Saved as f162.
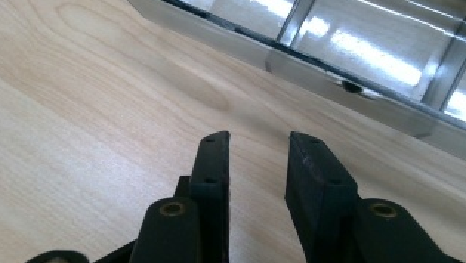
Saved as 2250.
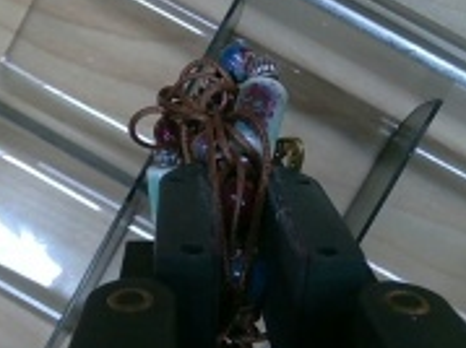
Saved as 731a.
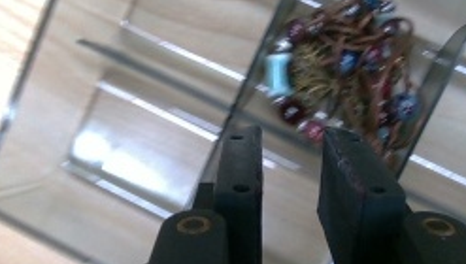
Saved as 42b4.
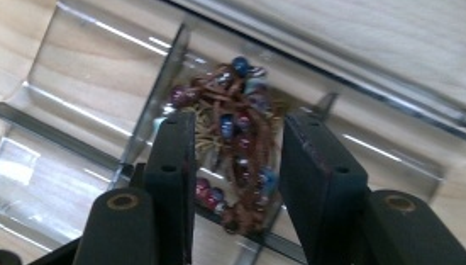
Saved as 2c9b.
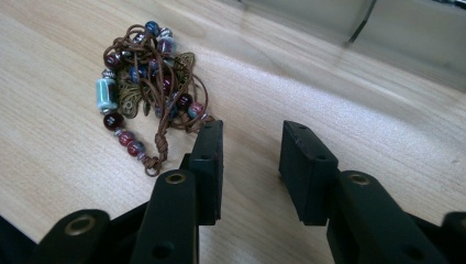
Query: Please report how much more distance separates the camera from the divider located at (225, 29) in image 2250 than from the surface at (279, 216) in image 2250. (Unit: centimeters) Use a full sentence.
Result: How much farther the divider located at (225, 29) in image 2250 is than the surface at (279, 216) in image 2250 from the camera: 7.9 cm.
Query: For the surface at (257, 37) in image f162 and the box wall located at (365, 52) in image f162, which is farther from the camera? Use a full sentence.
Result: Comparing the box wall located at (365, 52) in image f162 and the surface at (257, 37) in image f162, the more distant object is the box wall located at (365, 52) in image f162.
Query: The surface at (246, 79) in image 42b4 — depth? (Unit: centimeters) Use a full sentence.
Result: The camera is separated from the surface at (246, 79) in image 42b4 by 14.9 cm.
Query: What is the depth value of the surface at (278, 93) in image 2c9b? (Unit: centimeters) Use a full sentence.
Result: Along the camera's viewing axis, the surface at (278, 93) in image 2c9b is 12.1 cm out.
